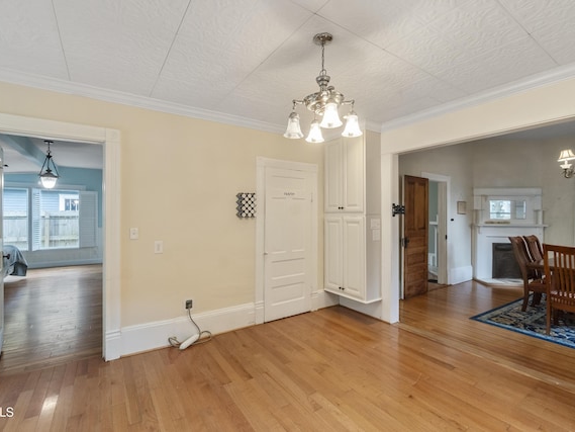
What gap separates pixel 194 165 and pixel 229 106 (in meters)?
0.74

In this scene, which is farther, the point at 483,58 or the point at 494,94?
the point at 494,94

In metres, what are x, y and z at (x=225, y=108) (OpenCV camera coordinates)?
(-0.67, -1.17, 3.08)

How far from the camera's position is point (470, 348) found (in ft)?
9.59

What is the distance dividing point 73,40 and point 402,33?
215 cm

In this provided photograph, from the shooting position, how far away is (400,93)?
2.70m

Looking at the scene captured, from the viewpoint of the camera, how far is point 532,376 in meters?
2.43

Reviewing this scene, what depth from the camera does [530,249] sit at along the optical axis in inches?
164

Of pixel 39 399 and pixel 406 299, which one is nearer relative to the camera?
pixel 39 399

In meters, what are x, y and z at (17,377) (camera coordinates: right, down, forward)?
(-2.28, 1.36, 2.36)

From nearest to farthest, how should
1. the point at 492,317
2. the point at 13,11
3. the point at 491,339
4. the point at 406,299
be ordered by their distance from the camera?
the point at 13,11, the point at 491,339, the point at 492,317, the point at 406,299

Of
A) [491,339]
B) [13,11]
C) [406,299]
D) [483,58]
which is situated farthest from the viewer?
[406,299]

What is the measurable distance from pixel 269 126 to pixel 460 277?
15.7ft

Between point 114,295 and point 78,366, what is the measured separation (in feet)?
2.21

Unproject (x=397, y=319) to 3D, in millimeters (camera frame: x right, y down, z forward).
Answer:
(1408, 1321, 3662)

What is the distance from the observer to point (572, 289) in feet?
9.91

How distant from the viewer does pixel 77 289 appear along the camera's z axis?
5.23m

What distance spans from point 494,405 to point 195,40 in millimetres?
3290

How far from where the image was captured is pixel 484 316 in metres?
3.85

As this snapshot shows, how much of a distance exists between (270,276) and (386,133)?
2332 millimetres

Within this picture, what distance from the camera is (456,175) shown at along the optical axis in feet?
18.6

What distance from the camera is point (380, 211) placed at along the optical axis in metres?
3.68

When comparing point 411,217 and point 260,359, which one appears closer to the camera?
point 260,359
